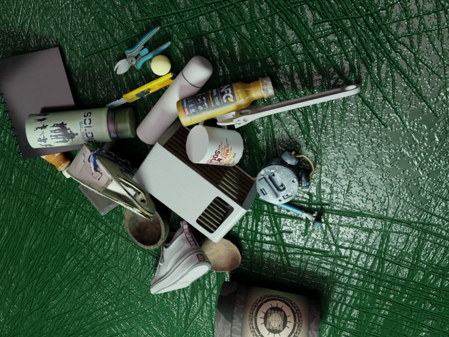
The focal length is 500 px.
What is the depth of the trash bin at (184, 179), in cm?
105.9
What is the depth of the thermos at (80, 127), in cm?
108.8
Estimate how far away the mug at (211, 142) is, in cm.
100.4
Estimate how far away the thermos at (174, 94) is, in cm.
102.0
